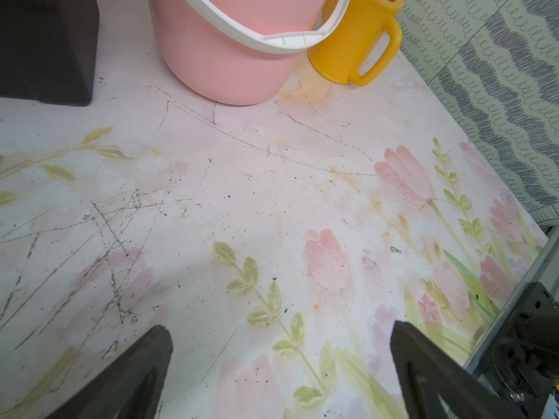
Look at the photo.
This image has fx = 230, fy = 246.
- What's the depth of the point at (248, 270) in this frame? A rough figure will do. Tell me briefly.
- Roughly 225 millimetres.
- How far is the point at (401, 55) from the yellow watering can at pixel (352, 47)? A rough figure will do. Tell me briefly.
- Looks like 274 millimetres.
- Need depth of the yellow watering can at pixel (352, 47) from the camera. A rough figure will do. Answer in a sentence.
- It's roughly 347 millimetres from the lens.
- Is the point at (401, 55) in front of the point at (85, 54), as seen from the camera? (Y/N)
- N.
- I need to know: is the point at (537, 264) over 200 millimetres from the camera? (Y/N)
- Y.
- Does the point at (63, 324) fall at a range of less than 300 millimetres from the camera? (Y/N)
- Y.
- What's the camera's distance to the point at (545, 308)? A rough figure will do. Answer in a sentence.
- I'd estimate 334 millimetres.
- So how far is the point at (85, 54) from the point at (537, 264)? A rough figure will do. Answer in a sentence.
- That's roughly 666 millimetres.
